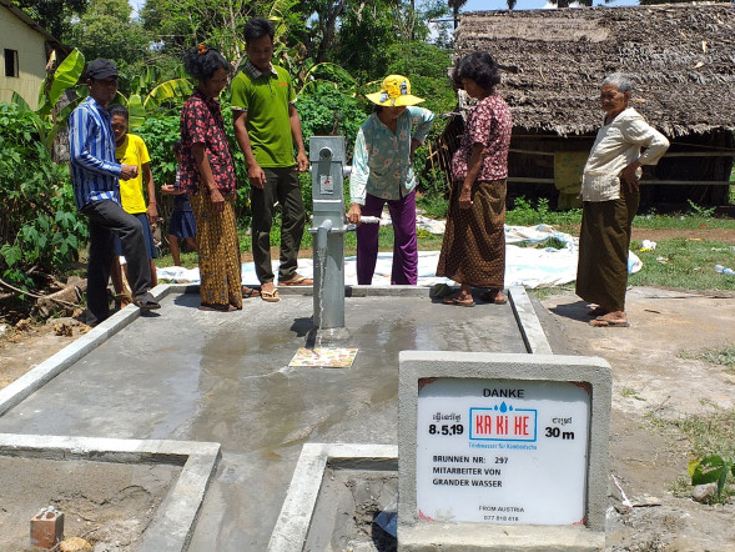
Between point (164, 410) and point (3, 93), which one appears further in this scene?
point (3, 93)

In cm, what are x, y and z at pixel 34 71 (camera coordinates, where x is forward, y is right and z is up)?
(2035, -799, 490)

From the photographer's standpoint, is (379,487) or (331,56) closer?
(379,487)

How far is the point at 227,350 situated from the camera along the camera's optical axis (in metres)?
5.24

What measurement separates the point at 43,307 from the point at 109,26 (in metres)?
26.8

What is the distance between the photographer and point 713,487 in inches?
141

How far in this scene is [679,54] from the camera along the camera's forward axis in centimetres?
1578

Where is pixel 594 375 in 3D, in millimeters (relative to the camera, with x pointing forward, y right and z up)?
(2772, 724, -317)

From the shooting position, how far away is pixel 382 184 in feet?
21.2

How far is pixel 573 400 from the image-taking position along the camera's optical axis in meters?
2.81

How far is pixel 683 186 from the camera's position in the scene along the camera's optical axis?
16320 millimetres

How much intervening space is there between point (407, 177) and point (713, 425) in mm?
2896

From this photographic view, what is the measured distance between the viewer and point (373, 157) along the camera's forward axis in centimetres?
640

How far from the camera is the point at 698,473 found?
2.36 meters

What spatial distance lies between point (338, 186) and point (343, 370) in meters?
1.17

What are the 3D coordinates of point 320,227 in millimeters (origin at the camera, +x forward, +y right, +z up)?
(5239, -290, 293)

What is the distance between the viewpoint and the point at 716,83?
1515cm

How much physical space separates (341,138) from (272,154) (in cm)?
129

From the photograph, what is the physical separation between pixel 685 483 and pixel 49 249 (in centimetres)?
560

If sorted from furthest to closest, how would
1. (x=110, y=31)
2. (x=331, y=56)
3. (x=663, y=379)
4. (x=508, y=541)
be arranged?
(x=110, y=31) → (x=331, y=56) → (x=663, y=379) → (x=508, y=541)

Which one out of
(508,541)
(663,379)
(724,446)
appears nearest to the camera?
(508,541)

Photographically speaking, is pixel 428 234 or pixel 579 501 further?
pixel 428 234

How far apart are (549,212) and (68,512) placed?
40.8ft
